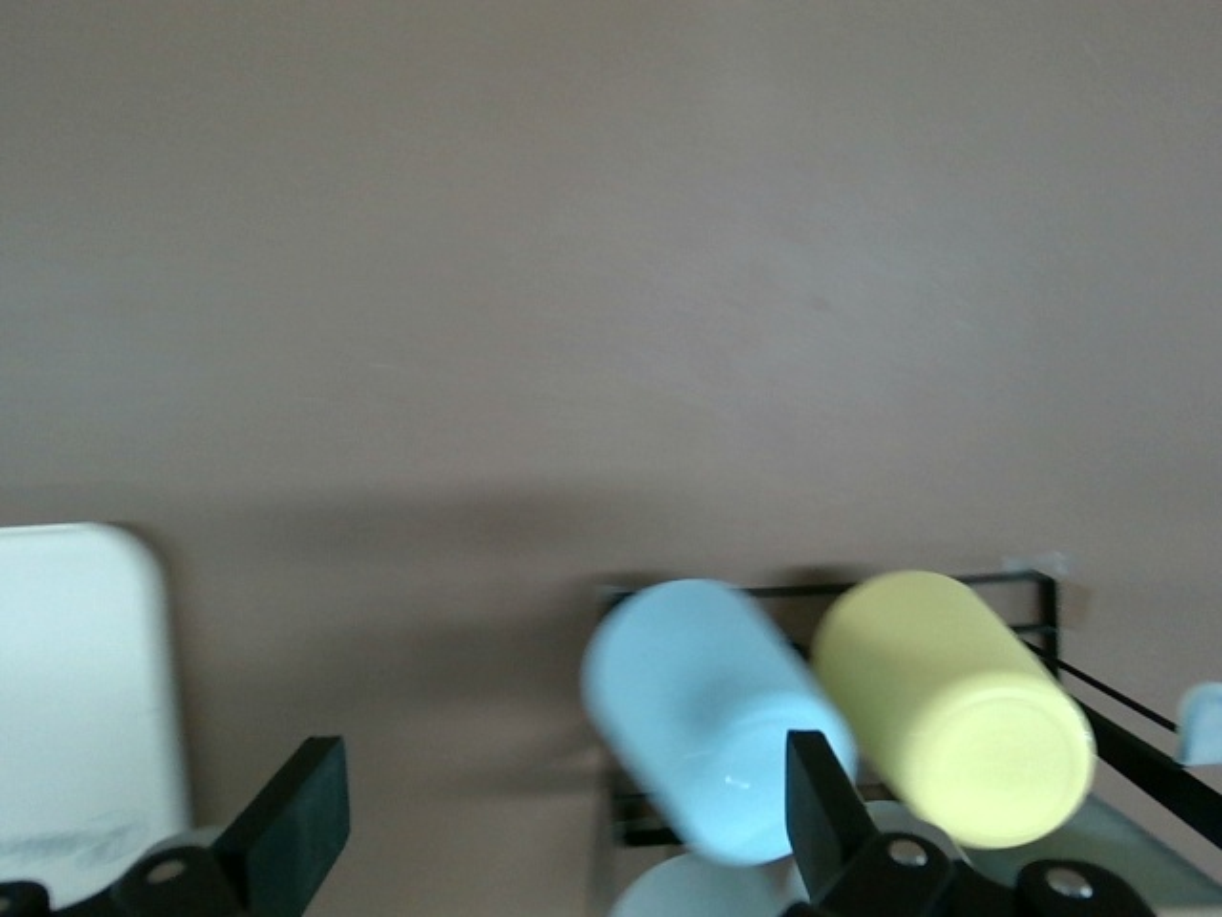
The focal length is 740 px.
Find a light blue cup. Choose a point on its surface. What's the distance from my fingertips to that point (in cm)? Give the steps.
Where the fingertips would meet: pixel (570, 746), depth: about 16.4 cm
Light blue cup: pixel (697, 688), depth: about 23.9 cm
Forward = object depth - fingertip depth = 23.9 - 16.4 = 7.5 cm
Right of the fingertips: about 3.6 cm
Down from the fingertips: about 0.9 cm
Total distance = sqrt(forward^2 + right^2 + down^2) = sqrt(7.5^2 + 3.6^2 + 0.9^2) = 8.4 cm
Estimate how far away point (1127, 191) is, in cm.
36.6
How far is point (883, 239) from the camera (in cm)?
36.7
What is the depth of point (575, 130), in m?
0.361
